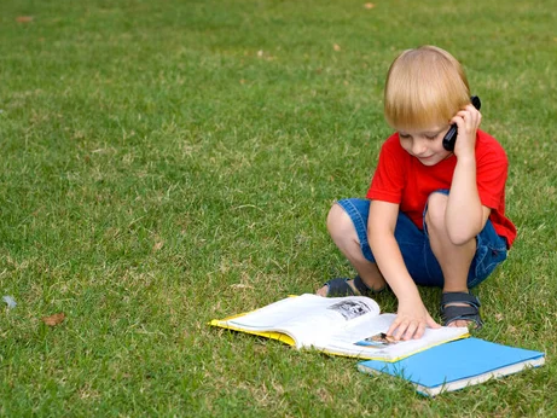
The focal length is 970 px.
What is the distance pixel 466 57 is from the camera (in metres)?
7.93

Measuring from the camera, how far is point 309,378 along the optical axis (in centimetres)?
272

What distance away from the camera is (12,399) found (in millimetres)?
2600

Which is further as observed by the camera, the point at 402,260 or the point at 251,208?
the point at 251,208

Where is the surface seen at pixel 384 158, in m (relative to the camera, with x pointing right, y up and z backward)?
(0.36, 0.17, -3.22)

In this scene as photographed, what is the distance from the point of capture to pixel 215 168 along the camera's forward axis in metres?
4.76

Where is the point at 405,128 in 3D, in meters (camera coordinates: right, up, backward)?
(0.40, 0.25, -3.00)

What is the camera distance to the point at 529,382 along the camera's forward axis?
2716 millimetres

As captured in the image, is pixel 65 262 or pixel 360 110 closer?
pixel 65 262

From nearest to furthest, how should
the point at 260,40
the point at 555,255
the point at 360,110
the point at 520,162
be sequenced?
1. the point at 555,255
2. the point at 520,162
3. the point at 360,110
4. the point at 260,40

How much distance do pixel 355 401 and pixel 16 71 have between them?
16.7ft

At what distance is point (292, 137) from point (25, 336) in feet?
8.48

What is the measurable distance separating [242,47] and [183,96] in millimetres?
2178

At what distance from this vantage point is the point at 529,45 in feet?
28.0

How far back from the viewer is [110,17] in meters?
9.97

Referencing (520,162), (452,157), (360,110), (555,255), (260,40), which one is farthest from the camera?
(260,40)

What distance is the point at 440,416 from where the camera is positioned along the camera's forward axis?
250 cm

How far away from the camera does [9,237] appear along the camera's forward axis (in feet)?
12.8

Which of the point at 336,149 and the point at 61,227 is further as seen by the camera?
the point at 336,149

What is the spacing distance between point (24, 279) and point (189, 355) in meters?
0.91

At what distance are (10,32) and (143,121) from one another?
12.8ft

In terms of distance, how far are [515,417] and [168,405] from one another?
3.01 feet

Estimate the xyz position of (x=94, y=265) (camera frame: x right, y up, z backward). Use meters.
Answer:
(-0.69, -0.21, -3.64)
